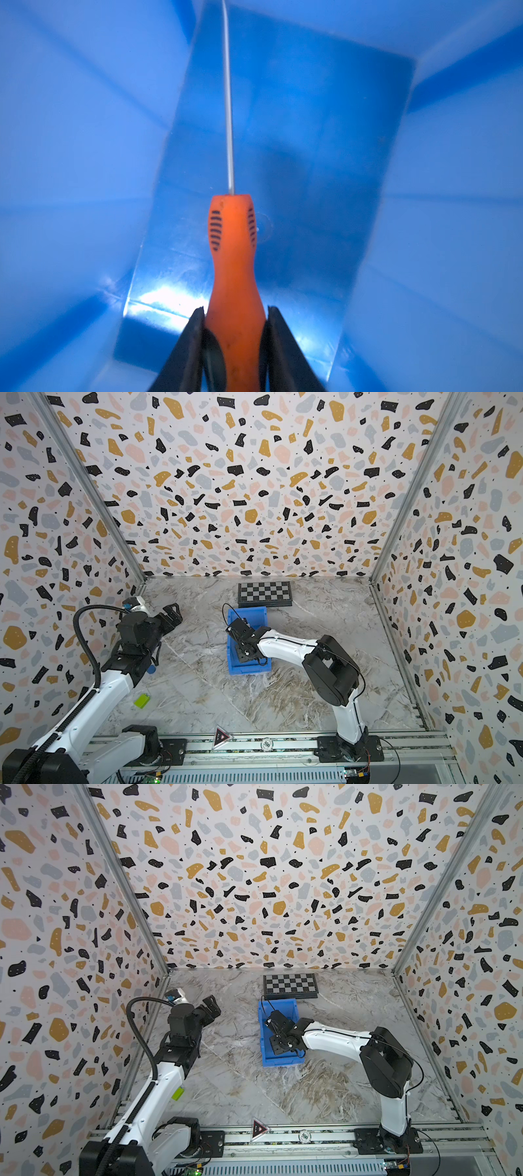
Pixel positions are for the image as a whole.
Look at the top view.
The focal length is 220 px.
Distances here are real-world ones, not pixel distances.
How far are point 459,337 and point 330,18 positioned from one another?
0.455ft

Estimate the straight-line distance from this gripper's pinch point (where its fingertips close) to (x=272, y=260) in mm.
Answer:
43

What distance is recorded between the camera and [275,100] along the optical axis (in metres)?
0.126

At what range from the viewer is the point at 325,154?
13.1 cm

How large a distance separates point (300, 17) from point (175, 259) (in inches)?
5.66

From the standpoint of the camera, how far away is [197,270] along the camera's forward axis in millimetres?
126

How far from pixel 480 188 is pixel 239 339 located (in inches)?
3.89

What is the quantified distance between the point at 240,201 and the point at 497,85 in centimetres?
10.2

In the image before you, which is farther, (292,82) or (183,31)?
(292,82)

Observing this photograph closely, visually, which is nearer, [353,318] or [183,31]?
[183,31]

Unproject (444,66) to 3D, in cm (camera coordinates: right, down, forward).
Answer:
(8.6, -5.8, 11.5)

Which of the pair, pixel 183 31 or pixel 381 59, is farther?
pixel 381 59

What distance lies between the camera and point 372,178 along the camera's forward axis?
0.439 ft

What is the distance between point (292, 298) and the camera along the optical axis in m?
0.132

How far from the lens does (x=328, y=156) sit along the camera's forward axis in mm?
131

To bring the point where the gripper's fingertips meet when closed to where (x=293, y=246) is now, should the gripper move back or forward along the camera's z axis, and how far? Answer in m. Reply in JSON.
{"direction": "forward", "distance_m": 0.037}

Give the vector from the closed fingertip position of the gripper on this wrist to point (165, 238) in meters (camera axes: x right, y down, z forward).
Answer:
(-0.045, -0.026, 0.030)

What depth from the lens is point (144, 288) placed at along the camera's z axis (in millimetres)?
123

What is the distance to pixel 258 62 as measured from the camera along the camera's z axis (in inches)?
4.89

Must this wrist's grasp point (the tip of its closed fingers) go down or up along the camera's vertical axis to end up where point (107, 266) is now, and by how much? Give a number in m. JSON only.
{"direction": "up", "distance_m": 0.020}

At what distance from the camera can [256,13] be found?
0.122 metres

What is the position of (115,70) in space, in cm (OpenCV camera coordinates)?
(-4.7, -3.8, 6.6)

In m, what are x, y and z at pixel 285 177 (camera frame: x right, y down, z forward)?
(0.013, -0.010, 0.129)

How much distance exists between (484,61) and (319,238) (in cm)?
9.7

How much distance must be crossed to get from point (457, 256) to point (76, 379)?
165 millimetres
